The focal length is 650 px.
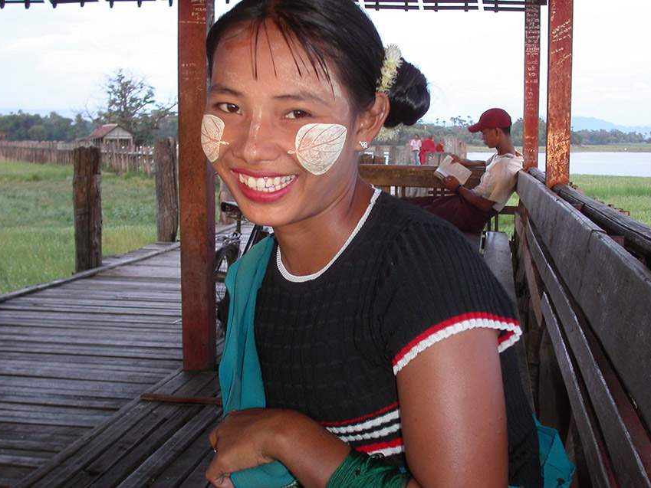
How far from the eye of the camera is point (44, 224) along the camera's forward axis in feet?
70.3

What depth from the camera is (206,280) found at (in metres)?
3.96

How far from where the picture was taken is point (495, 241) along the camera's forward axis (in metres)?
5.48

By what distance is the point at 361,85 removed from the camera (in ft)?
4.49

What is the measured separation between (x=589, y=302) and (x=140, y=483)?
1.95 metres

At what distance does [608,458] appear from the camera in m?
1.33

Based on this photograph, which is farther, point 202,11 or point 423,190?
point 423,190

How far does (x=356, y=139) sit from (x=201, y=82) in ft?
8.07

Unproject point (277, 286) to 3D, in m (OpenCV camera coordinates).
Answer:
(-0.11, 0.10, 1.51)

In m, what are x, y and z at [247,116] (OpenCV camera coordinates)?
(-0.16, -0.25, 1.30)

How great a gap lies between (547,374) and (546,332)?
10.5 inches

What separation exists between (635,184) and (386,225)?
9.09 feet

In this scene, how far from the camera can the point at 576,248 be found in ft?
6.77

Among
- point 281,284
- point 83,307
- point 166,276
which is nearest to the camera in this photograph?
point 281,284

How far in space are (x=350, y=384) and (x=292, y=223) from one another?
37 centimetres

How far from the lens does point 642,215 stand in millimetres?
2944

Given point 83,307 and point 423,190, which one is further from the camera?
point 423,190

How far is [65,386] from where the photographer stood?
4.10 m

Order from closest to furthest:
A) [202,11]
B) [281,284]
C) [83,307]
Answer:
1. [281,284]
2. [202,11]
3. [83,307]

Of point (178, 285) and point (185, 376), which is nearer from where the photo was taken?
point (185, 376)

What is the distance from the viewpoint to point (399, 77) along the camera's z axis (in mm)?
1475

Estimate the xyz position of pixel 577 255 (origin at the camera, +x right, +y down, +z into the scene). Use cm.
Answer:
(78, 4, 201)

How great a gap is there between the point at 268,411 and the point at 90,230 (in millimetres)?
6771
